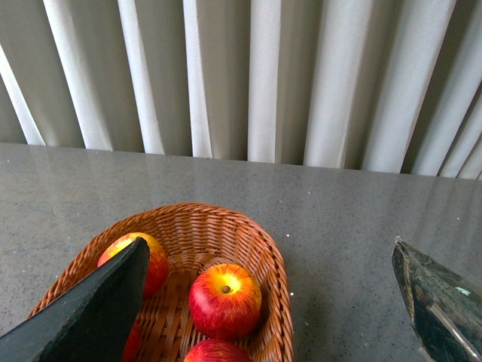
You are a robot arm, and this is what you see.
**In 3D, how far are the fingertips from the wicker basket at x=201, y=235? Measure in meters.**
Roughly 0.328 m.

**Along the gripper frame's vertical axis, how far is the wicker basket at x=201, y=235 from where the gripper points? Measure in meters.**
0.201 m down.

